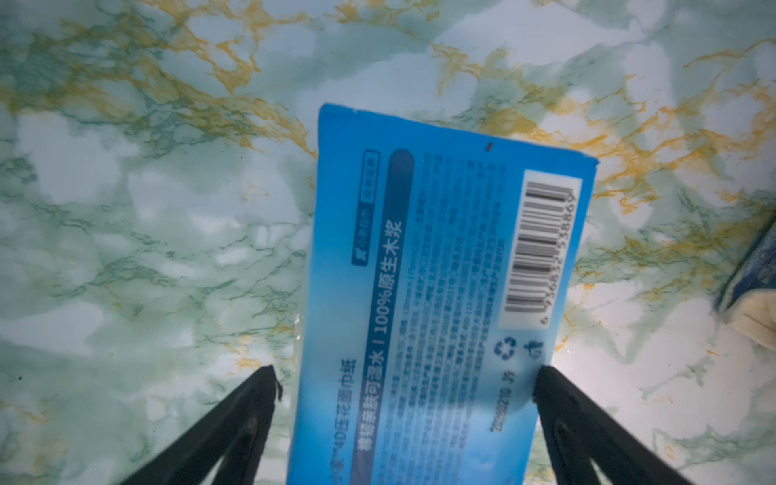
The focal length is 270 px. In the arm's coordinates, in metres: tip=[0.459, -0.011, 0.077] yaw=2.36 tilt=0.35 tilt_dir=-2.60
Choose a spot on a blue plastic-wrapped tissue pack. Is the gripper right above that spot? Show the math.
Blue plastic-wrapped tissue pack: at (440, 272)
Where the gripper would land: (401, 381)
Offset right in the picture ≈ 0.011 m
Offset up in the picture ≈ 0.040 m
Picture right, in the arm's axes = (cos(yaw), sin(yaw)) = (cos(2.36), sin(2.36)) = (-0.710, 0.704)
Picture up, in the arm's axes = (-sin(yaw), cos(yaw)) = (-0.704, -0.710)
Move = offset right × picture right + offset up × picture up = 0.011 × (-0.710, 0.704) + 0.040 × (-0.704, -0.710) = (-0.036, -0.021) m
Target = tip + move = (0.459, -0.011) + (-0.036, -0.021) = (0.423, -0.032) m
Distance to move = √((-0.036)² + (-0.021)²) = 0.042 m
Lined up (within 0.02 m)? 0.042 ≥ 0.02, so no
